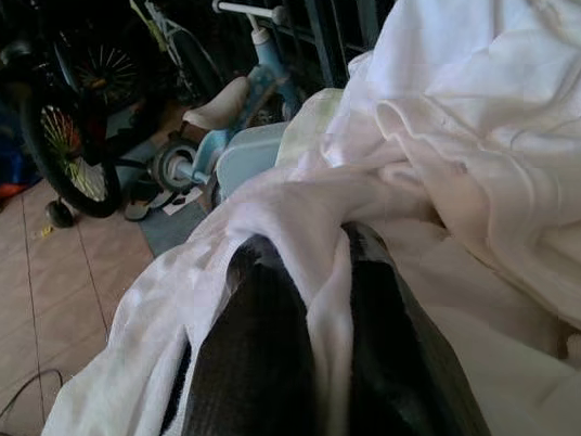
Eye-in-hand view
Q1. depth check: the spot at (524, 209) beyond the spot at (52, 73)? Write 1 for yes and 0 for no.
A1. 0

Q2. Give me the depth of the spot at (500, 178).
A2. 106 mm

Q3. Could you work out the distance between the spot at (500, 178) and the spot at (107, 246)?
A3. 1353 mm

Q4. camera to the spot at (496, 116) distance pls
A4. 130 mm

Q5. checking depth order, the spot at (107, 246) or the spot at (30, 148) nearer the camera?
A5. the spot at (30, 148)

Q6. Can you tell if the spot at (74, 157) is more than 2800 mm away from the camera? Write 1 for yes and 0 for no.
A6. 0

